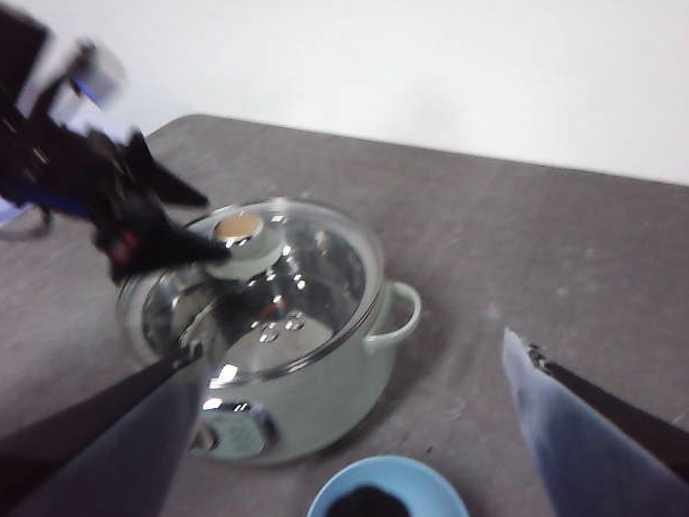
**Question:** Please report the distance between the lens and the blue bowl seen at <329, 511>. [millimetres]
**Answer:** roughly 395 millimeters

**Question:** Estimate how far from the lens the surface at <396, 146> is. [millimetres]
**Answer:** roughly 897 millimeters

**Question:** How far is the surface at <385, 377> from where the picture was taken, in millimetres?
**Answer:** roughly 476 millimeters

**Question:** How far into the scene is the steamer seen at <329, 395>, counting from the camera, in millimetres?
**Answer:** roughly 413 millimeters

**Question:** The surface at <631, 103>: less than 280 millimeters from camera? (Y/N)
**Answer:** N

